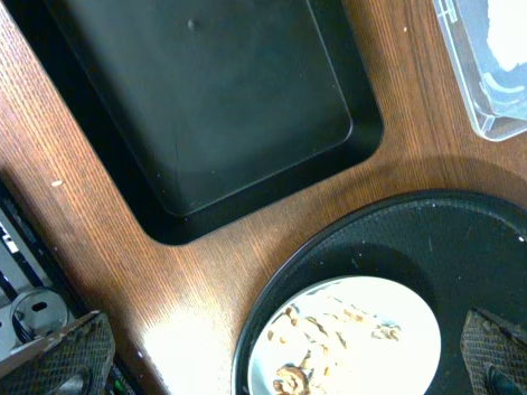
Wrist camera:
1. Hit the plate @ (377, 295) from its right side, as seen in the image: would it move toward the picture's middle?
Yes.
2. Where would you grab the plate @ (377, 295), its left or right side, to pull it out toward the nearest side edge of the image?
Right.
